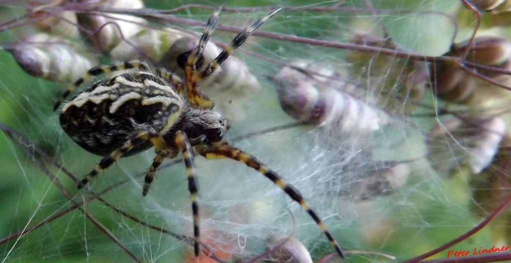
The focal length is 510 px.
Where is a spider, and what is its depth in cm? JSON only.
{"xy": [161, 118], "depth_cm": 3.6}
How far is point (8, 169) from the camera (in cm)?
3.9
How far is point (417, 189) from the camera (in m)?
0.038
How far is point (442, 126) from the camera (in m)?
0.037
